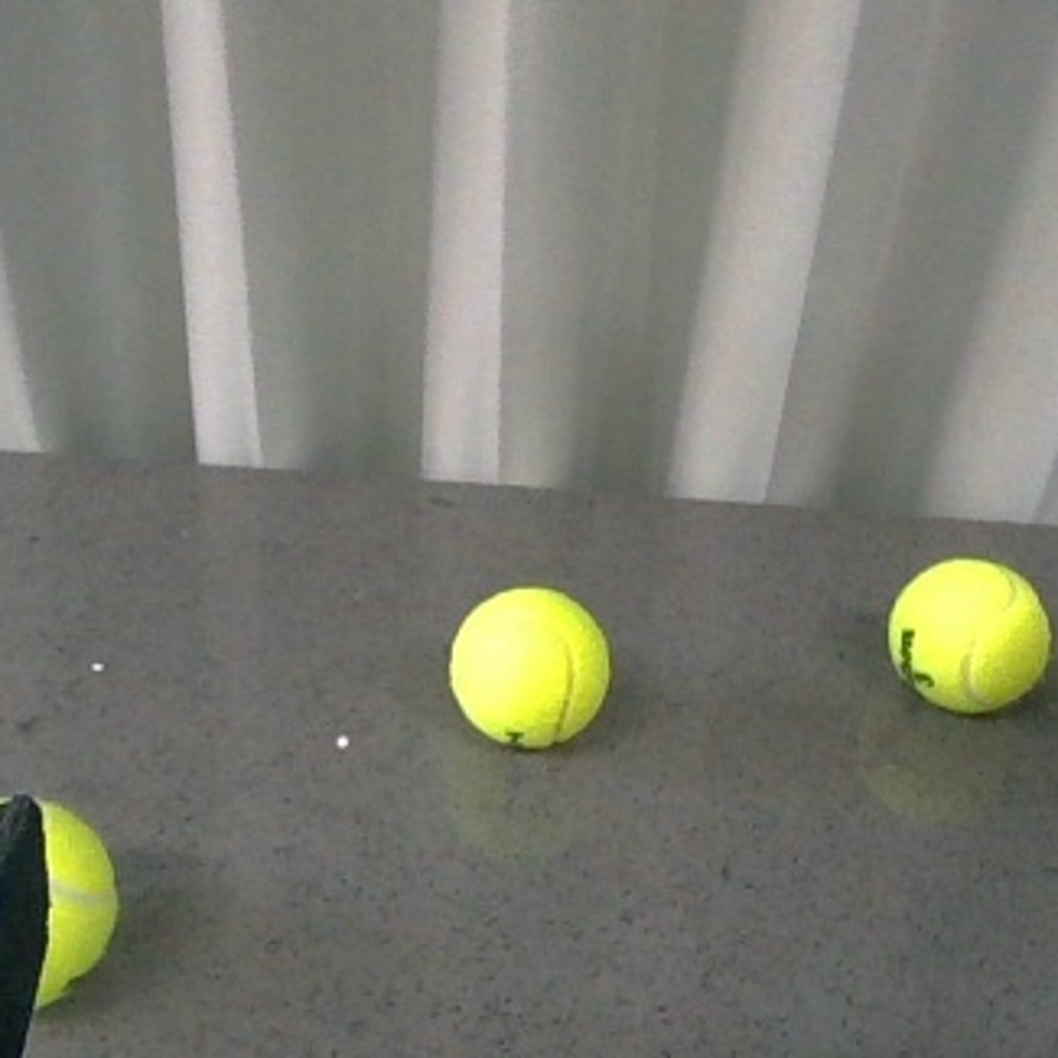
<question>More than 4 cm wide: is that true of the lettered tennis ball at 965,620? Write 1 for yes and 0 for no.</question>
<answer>1</answer>
